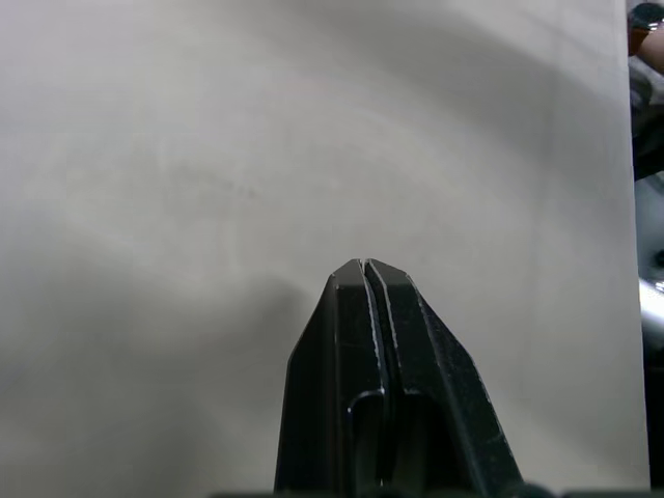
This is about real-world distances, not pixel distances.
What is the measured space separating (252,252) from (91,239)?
1.65 inches

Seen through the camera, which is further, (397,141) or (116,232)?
(397,141)

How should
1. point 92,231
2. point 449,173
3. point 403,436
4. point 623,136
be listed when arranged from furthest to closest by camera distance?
1. point 623,136
2. point 449,173
3. point 92,231
4. point 403,436

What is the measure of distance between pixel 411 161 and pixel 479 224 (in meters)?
0.03

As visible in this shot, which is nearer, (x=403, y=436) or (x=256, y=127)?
(x=403, y=436)

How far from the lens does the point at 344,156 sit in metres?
0.14

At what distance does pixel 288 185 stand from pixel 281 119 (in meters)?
0.03

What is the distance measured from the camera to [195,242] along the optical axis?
0.11 meters

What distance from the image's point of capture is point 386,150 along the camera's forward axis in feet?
0.49

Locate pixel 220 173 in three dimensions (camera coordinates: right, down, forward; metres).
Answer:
(-0.035, -0.023, 0.126)

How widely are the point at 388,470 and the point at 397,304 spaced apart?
27 millimetres

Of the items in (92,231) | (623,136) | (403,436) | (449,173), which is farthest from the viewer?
(623,136)

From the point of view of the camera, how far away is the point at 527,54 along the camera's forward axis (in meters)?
0.23

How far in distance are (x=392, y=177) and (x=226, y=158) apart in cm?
5.7

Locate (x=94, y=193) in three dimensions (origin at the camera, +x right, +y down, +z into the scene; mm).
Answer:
(-66, -15, 113)

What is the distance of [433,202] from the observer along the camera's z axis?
145 millimetres

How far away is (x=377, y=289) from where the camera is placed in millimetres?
76

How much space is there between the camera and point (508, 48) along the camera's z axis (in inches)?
8.75

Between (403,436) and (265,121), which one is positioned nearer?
(403,436)

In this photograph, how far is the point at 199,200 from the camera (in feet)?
0.39

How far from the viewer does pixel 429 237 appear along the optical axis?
0.14 metres

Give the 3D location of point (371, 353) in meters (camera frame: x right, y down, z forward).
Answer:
(0.006, 0.016, 0.063)
